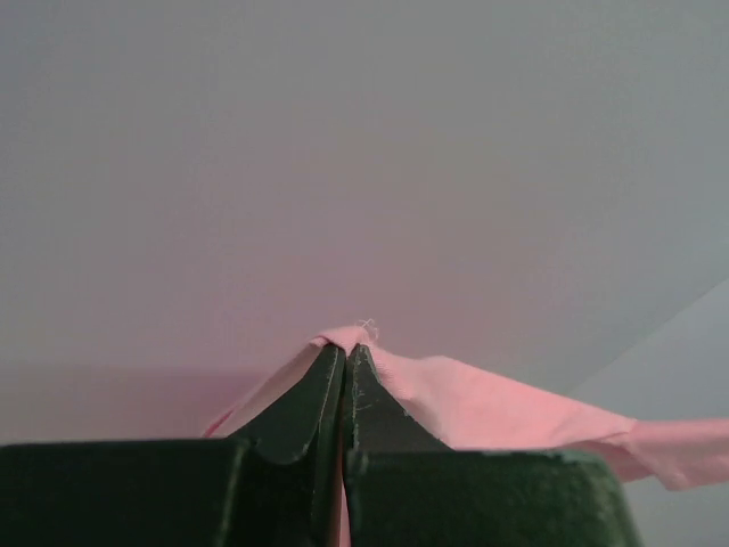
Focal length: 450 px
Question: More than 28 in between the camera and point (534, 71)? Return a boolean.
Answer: False

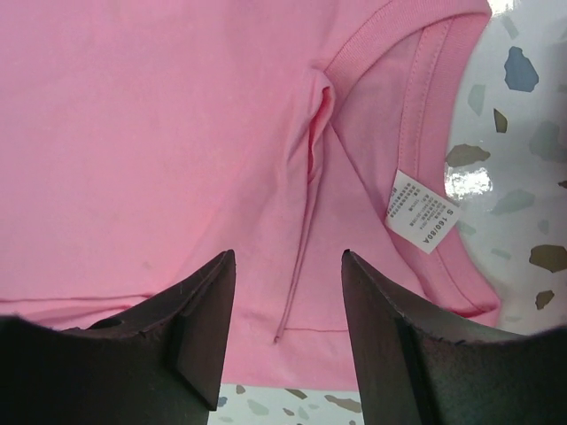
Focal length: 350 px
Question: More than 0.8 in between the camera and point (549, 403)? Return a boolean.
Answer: True

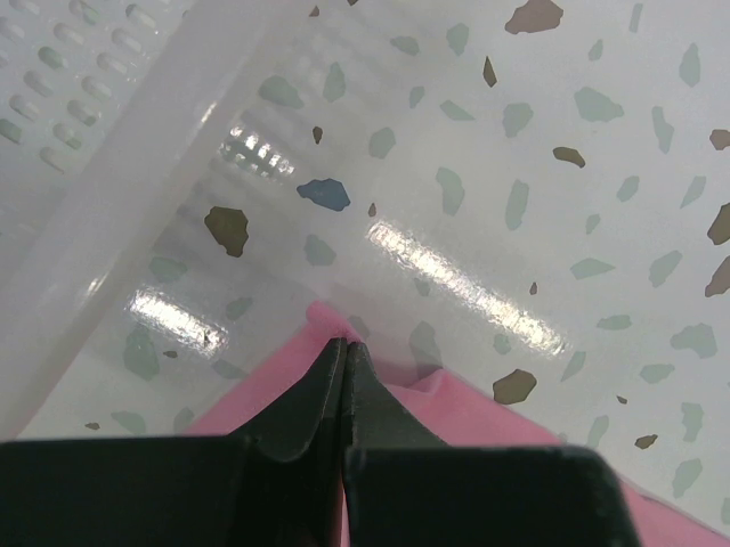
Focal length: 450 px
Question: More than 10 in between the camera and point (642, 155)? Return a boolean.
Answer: False

